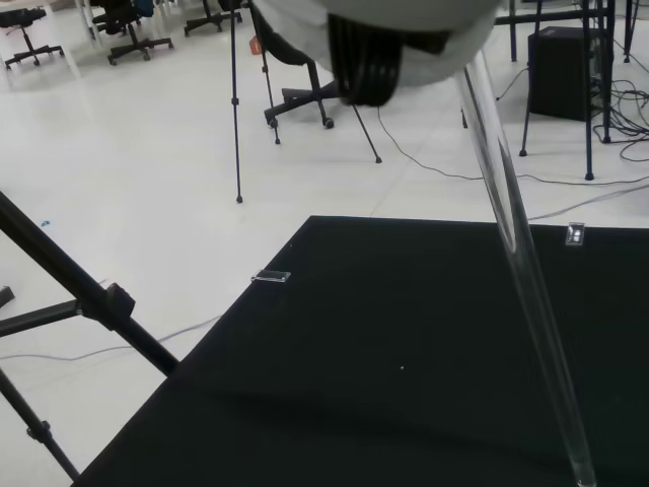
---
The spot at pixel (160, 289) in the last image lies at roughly 226 centimeters from the camera.
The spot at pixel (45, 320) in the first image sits 61 centimeters from the camera.
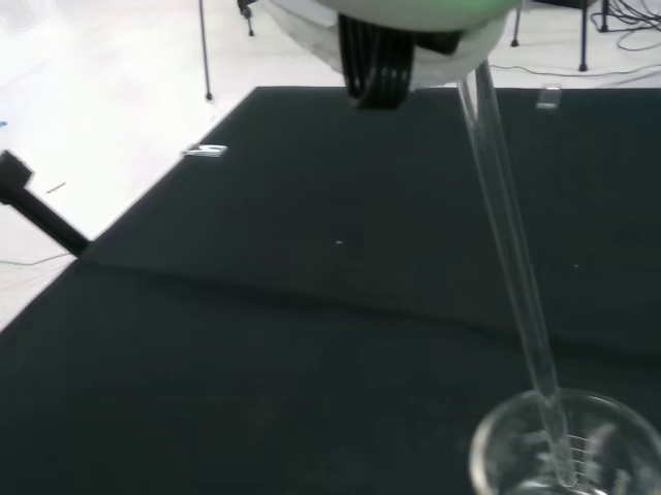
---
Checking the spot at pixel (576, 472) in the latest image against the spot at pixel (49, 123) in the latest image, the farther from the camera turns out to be the spot at pixel (49, 123) in the latest image.
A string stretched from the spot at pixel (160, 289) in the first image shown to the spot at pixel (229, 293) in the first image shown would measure 29 centimeters.
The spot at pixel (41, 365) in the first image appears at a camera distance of 195 centimeters.
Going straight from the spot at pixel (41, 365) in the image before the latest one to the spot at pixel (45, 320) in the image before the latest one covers 150 centimeters.
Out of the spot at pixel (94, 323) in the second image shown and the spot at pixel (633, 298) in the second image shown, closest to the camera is the spot at pixel (633, 298) in the second image shown.
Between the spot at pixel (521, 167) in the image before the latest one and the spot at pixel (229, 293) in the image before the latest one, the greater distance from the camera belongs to the spot at pixel (521, 167) in the image before the latest one.
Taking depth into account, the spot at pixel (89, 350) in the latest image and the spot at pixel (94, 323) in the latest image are 3 centimeters apart.
